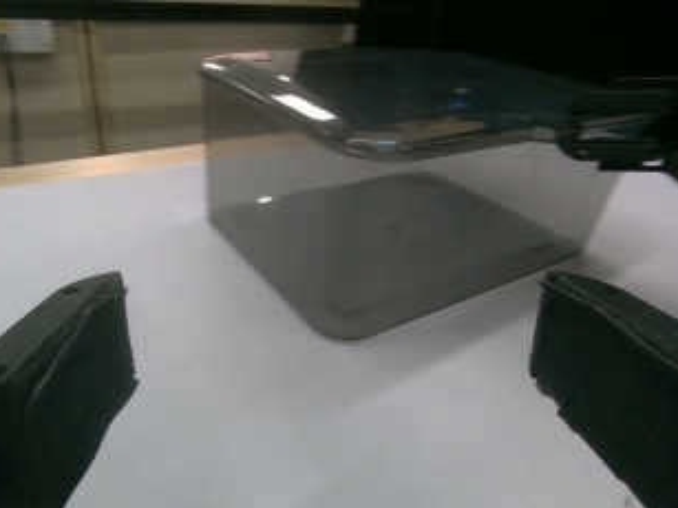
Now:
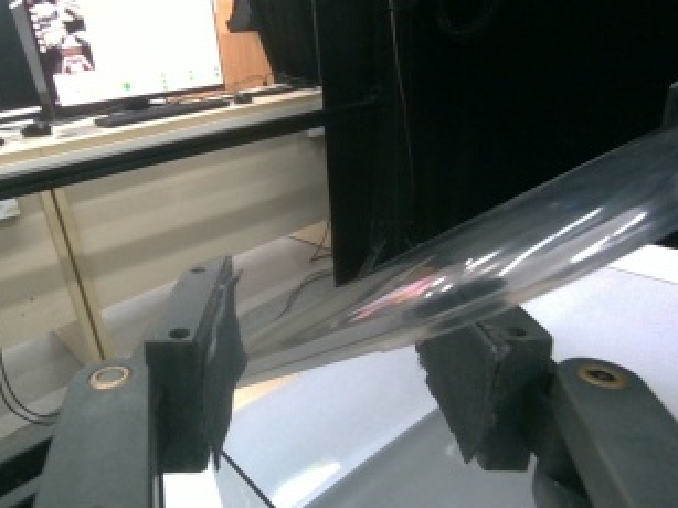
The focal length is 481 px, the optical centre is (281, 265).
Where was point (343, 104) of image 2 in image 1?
[379, 8]
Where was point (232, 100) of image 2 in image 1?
out of view
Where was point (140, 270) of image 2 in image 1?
[157, 136]
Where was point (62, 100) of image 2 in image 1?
out of view
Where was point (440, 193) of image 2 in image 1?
hidden
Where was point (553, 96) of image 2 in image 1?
[580, 35]
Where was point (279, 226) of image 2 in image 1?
hidden
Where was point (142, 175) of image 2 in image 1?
[174, 42]
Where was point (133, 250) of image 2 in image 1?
[153, 115]
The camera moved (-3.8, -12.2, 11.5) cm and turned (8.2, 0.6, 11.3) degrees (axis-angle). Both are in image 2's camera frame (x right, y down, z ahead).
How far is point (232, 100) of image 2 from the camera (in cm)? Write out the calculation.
Same point in image 1: out of view, so can't triangulate
Depth by eye ~ 167.5 cm
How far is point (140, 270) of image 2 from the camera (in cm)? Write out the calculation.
Same point in image 1: (157, 136)
Lens distortion: small
Corrected for the turn = (157, 136) rotated by (-8.2, -0.6, -11.3) degrees = (139, 233)
Shift in y = 233 - 270 = -37 px
Pixels from centre = 233 - 265 = -32 px
Depth = (focal length * move down - pixels from centre * move ahead) / shift = (481 * (-12.2) - (-32) * 11.5) / (-37) = (-5868.2 - (-368)) / (-37) = -5500.2 / (-37) = 148.7 cm
